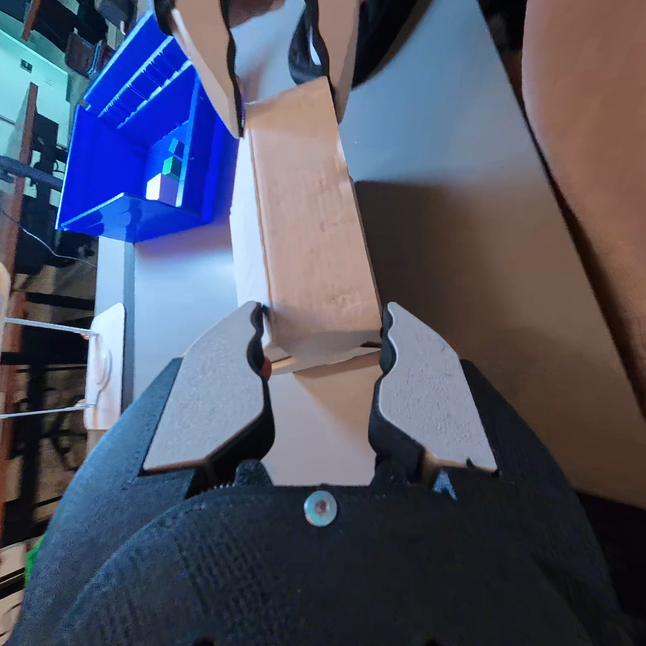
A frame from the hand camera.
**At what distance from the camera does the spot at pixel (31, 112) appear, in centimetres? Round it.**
147 centimetres

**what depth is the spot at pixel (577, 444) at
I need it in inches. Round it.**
6 inches

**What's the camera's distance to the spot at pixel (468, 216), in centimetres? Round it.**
19 centimetres

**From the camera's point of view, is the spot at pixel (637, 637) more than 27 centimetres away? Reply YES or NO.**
NO

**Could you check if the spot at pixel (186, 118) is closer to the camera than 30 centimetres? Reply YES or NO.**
NO

